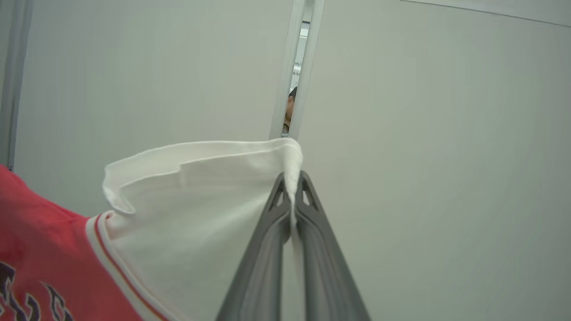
[INFO] distance between the point at (76,49) and the person at pixel (290,106) (cm): 77.2
[INFO] sensor-to-person at pixel (290,106) distance (cm): 69.2
[INFO] the point at (377,175) depth from viewpoint (cm): 66.5
